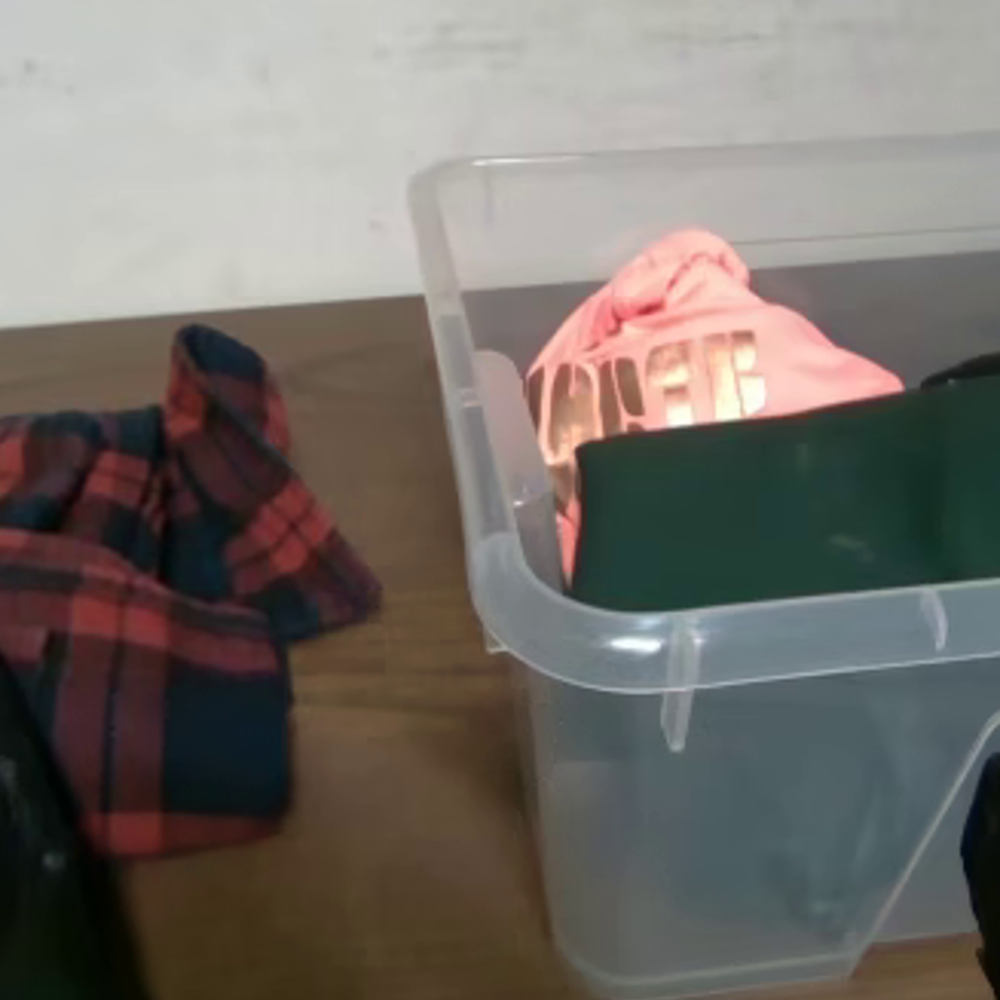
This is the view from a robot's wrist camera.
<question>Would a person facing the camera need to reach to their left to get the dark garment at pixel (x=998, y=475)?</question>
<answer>yes</answer>
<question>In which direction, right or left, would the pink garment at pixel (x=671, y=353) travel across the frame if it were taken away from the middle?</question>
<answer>right</answer>
